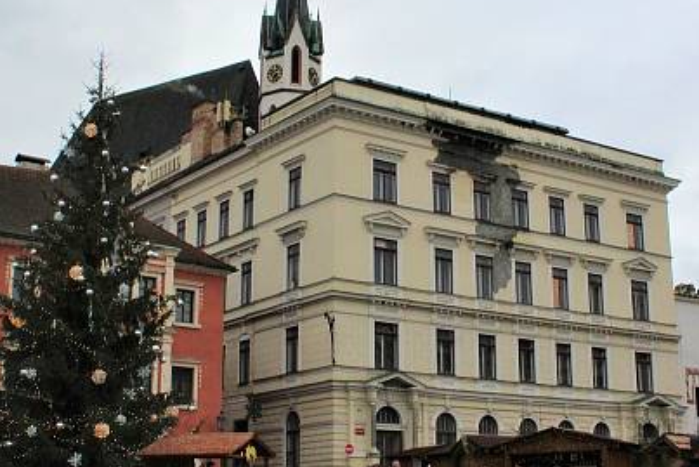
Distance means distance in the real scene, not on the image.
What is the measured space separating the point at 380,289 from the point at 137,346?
2474 centimetres

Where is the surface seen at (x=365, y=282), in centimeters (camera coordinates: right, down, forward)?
(69, 213, 5360)

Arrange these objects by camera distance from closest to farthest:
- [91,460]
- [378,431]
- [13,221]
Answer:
[91,460]
[13,221]
[378,431]

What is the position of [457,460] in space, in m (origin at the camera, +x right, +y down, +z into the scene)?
(3.37, 7.12, 38.35)

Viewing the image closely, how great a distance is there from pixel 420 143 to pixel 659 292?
16.5m

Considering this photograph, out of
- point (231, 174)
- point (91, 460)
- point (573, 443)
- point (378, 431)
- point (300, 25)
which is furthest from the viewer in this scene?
point (300, 25)

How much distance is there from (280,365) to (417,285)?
7165mm

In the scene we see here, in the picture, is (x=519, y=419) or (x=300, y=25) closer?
(x=519, y=419)

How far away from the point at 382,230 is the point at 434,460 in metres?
16.9

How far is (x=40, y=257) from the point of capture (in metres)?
30.5

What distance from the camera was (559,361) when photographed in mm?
59425

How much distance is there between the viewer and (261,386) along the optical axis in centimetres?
5624

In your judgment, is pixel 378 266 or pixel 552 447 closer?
pixel 552 447

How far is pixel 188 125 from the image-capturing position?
74480 mm

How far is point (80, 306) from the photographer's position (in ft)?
98.1

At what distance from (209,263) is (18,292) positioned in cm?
1882

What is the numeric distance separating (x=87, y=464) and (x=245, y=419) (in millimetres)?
28296

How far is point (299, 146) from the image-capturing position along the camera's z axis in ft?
186

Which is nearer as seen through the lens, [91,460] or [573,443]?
[91,460]

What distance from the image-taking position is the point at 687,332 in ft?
247

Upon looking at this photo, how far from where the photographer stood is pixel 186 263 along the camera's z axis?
48471 mm

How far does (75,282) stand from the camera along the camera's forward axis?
2977cm

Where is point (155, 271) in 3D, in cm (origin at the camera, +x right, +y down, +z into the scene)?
(-739, 145, 4668)
